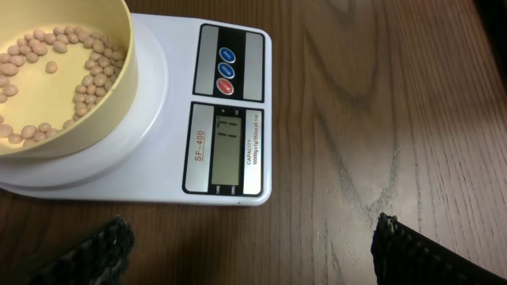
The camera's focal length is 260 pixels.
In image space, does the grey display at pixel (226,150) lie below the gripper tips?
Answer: No.
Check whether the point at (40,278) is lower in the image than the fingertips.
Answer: Yes.
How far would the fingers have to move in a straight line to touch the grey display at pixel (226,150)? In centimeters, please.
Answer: The grey display at pixel (226,150) is 10cm away.
